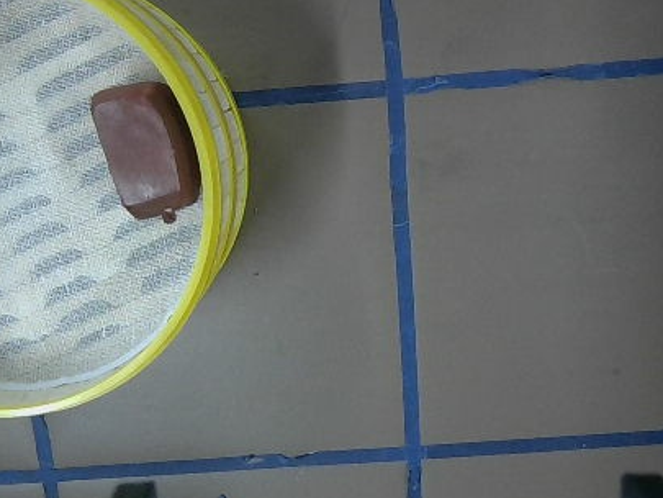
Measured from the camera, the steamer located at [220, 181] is 36.3cm away.
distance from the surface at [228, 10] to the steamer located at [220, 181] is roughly 13.6cm
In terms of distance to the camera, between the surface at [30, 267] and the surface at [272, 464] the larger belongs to the surface at [272, 464].
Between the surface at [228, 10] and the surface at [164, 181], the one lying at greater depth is the surface at [228, 10].
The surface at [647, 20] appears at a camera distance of 43.7cm.
